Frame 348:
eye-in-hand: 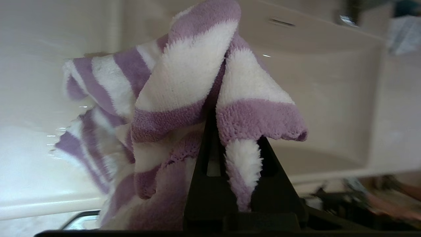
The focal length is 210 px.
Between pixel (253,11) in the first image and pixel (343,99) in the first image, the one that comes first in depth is pixel (253,11) in the first image.
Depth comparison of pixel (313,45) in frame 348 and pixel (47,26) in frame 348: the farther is pixel (313,45) in frame 348.
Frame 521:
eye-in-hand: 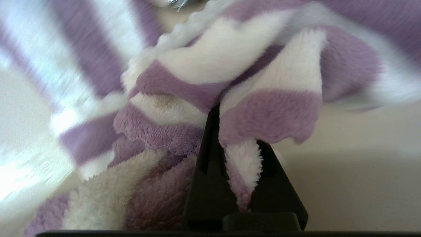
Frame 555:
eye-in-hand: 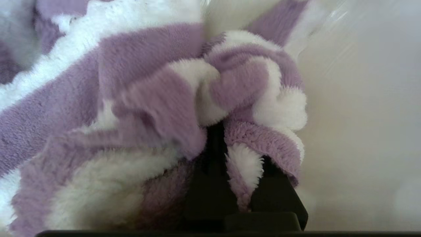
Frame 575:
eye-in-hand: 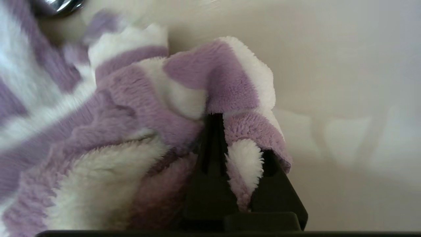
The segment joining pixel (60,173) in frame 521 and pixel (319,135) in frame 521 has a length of 21.6 cm.
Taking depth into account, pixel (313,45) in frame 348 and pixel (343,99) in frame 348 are 16.2 cm apart.
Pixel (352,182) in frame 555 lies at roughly 14.6 cm from the camera.
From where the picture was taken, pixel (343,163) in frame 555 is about 14.6 cm away.
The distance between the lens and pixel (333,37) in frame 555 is 12.9 cm.
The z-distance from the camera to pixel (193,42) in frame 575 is 17.0 cm.
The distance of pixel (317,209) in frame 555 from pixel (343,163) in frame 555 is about 3.6 cm.
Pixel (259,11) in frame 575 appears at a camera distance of 15.7 cm.
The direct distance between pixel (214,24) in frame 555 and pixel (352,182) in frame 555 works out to 14.1 cm.
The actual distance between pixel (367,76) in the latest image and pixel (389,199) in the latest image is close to 9.5 cm.
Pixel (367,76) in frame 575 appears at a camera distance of 16.2 cm.
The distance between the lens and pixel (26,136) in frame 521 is 18.0 cm.
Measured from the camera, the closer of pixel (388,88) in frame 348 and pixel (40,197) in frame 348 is pixel (40,197) in frame 348.
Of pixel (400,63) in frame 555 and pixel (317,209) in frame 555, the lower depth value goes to pixel (400,63) in frame 555.
